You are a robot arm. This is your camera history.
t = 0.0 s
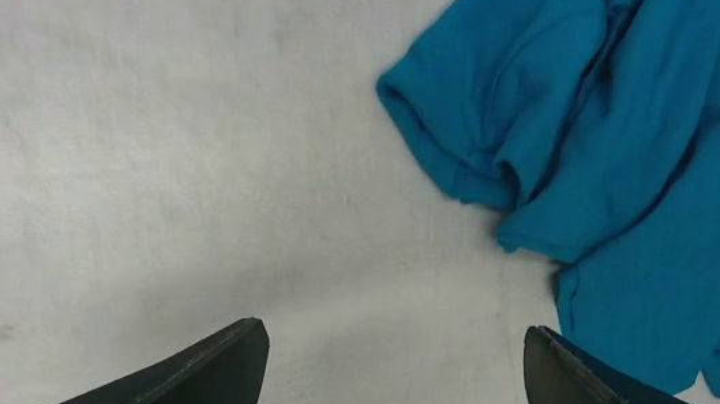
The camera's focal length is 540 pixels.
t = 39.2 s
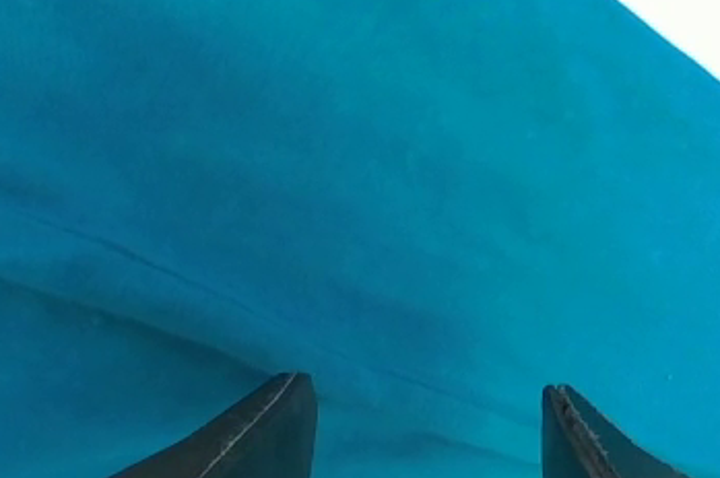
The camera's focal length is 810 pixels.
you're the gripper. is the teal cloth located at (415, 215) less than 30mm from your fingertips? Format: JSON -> {"answer": false}
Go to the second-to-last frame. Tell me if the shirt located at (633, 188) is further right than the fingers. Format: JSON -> {"answer": true}
